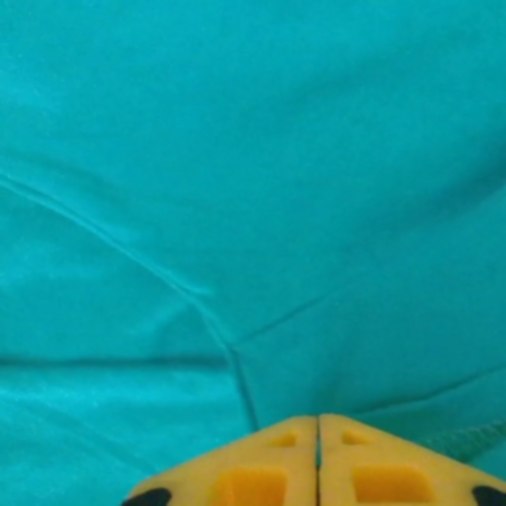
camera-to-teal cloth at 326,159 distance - 123 millimetres
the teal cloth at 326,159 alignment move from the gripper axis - 2 millimetres right, 43 millimetres up
